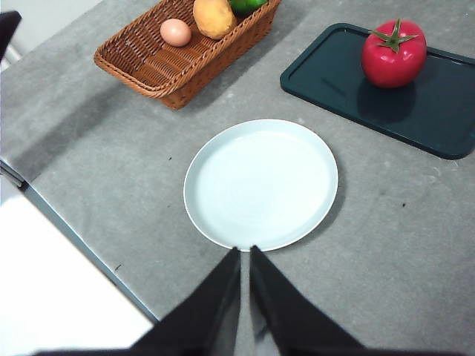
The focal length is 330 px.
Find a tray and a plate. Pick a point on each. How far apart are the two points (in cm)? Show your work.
Tray: at (438, 111), depth ≈ 41.2 cm
Plate: at (260, 183), depth ≈ 41.1 cm
Difference across the image ≈ 23.5 cm
Depth difference = 41.2 - 41.1 = 0.1 cm
Distance = √(difference across the image² + depth difference²) = √(23.5² + 0.1²) = 23.5 cm
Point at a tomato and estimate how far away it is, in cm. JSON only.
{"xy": [393, 52], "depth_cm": 39.7}
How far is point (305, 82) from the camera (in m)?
0.489
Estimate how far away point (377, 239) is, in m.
0.348
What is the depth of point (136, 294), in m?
0.372
